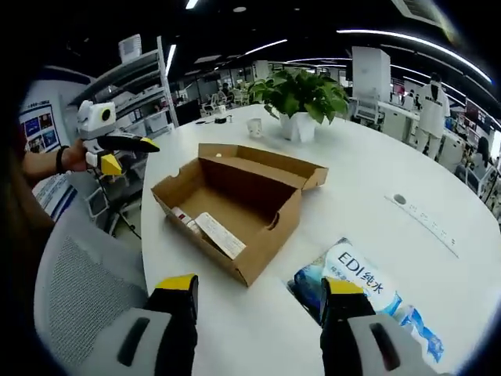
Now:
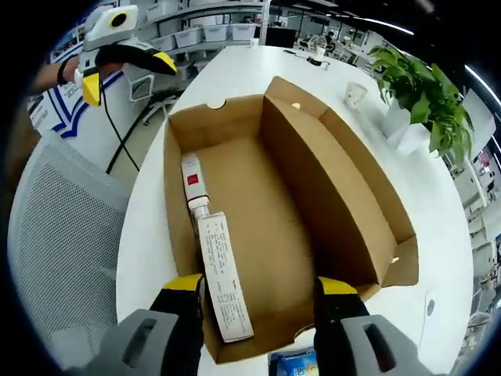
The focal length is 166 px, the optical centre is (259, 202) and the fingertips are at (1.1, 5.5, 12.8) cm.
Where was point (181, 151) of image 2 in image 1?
[169, 208]
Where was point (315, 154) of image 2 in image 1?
[243, 169]
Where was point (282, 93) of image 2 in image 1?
[207, 152]
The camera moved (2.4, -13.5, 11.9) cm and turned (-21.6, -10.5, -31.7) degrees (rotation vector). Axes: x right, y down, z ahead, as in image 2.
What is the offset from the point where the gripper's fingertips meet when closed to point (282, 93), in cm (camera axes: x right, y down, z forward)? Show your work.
Match in image 1: (207, 152)
Lens distortion: too large to triangulate
Estimated depth ≈ 23.0 cm
Right of the camera ≈ 3.8 cm
Down from the camera ≈ -18.0 cm
From the fingertips = (right, down, depth) - fingertips = (3.8, -18.0, 23.0) - (1.1, 5.5, 12.8) = (2.7, -23.5, 10.2) cm
Between the fingers? no
